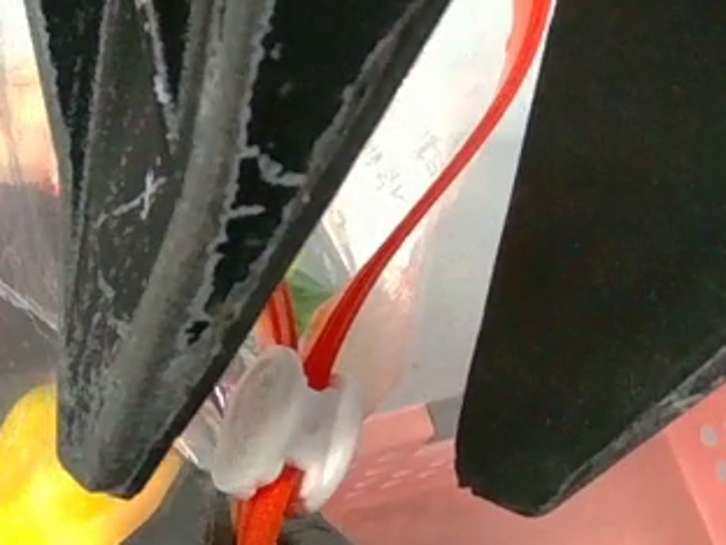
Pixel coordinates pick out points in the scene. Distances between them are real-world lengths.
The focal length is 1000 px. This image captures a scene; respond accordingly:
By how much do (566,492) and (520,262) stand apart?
0.086ft

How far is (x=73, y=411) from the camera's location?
90mm

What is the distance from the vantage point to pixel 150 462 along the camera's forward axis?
0.087m

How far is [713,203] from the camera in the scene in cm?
9.7

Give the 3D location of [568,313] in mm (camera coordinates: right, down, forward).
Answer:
(22, 4, 110)

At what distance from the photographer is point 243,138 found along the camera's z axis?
0.207ft

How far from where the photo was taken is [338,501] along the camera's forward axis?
0.380 meters

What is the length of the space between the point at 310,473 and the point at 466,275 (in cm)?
33.9

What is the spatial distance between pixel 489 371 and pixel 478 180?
0.346 meters

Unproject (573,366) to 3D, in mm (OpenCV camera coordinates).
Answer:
(22, 10, 108)

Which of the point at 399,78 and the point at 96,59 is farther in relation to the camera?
the point at 96,59

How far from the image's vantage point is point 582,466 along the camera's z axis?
0.348ft

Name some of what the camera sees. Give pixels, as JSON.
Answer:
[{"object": "orange-red zipper", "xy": [422, 203]}]

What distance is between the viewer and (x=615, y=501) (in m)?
0.412

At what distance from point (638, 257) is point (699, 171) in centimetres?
1.0

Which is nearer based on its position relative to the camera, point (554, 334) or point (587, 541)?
point (554, 334)

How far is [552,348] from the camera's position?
11.1 centimetres

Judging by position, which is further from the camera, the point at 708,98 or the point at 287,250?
the point at 708,98
